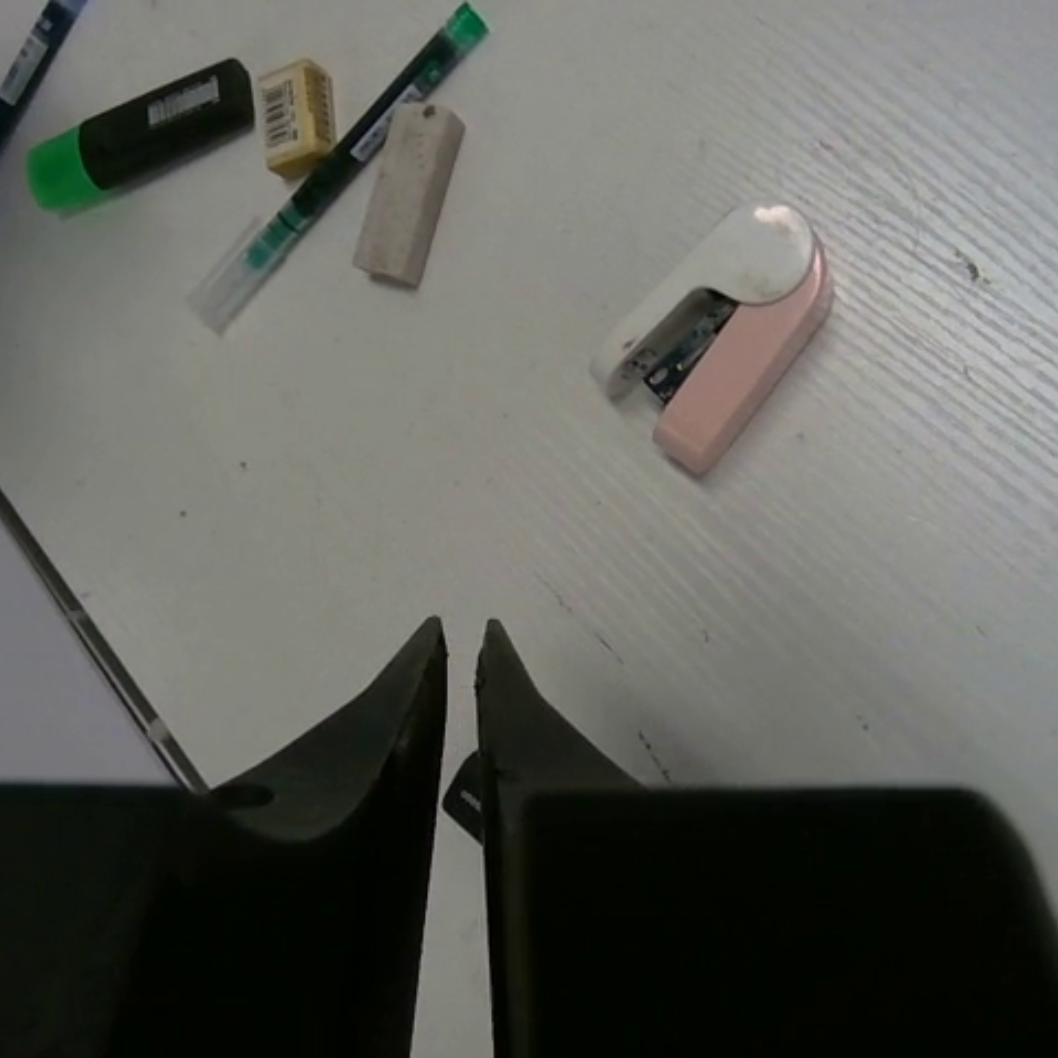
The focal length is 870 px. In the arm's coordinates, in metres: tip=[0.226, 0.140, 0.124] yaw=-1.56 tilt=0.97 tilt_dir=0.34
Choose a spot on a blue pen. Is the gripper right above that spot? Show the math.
Blue pen: at (20, 100)
Spot straight below the gripper: (646, 604)
Gap right in the image ~ -0.273 m
Gap up in the image ~ 0.208 m
Image right, in the arm's axes = (cos(yaw), sin(yaw)) = (cos(-1.56), sin(-1.56)) = (0.011, -1.000)
Image up, in the arm's axes = (-sin(yaw), cos(yaw)) = (1.000, 0.011)
Move = gap right * image right + gap up * image up = -0.273 * (0.011, -1.000) + 0.208 * (1.000, 0.011) = (0.205, 0.275) m
Target = tip + move = (0.226, 0.140) + (0.205, 0.275) = (0.431, 0.415) m
Distance to move = sqrt(0.205**2 + 0.275**2) = 0.343 m
Lined up (within 0.02 m)? 0.343 >= 0.02, so no
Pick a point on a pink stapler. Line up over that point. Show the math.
Pink stapler: at (730, 318)
Spot straight below the gripper: (646, 604)
Gap right in the image ~ 0.030 m
Gap up in the image ~ 0.074 m
Image right, in the arm's axes = (cos(yaw), sin(yaw)) = (cos(-1.56), sin(-1.56)) = (0.011, -1.000)
Image up, in the arm's axes = (-sin(yaw), cos(yaw)) = (1.000, 0.011)
Move = gap right * image right + gap up * image up = 0.030 * (0.011, -1.000) + 0.074 * (1.000, 0.011) = (0.074, -0.029) m
Target = tip + move = (0.226, 0.140) + (0.074, -0.029) = (0.300, 0.111) m
Distance to move = sqrt(0.074**2 + (-0.029)**2) = 0.079 m
Lined up to begin with (within 0.02 m)? 0.079 >= 0.02, so no
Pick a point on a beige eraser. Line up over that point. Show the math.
Beige eraser: at (426, 133)
Spot straight below the gripper: (646, 604)
Gap right in the image ~ -0.066 m
Gap up in the image ~ 0.146 m
Image right, in the arm's axes = (cos(yaw), sin(yaw)) = (cos(-1.56), sin(-1.56)) = (0.011, -1.000)
Image up, in the arm's axes = (-sin(yaw), cos(yaw)) = (1.000, 0.011)
Move = gap right * image right + gap up * image up = -0.066 * (0.011, -1.000) + 0.146 * (1.000, 0.011) = (0.145, 0.068) m
Target = tip + move = (0.226, 0.140) + (0.145, 0.068) = (0.371, 0.208) m
Distance to move = sqrt(0.145**2 + 0.068**2) = 0.160 m
Lined up to begin with (within 0.02 m)? 0.160 >= 0.02, so no
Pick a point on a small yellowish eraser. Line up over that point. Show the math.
Small yellowish eraser: at (294, 93)
Spot straight below the gripper: (646, 604)
Gap right in the image ~ -0.116 m
Gap up in the image ~ 0.169 m
Image right, in the arm's axes = (cos(yaw), sin(yaw)) = (cos(-1.56), sin(-1.56)) = (0.011, -1.000)
Image up, in the arm's axes = (-sin(yaw), cos(yaw)) = (1.000, 0.011)
Move = gap right * image right + gap up * image up = -0.116 * (0.011, -1.000) + 0.169 * (1.000, 0.011) = (0.168, 0.118) m
Target = tip + move = (0.226, 0.140) + (0.168, 0.118) = (0.394, 0.258) m
Distance to move = sqrt(0.168**2 + 0.118**2) = 0.205 m
Lined up to begin with (within 0.02 m)? 0.205 >= 0.02, so no
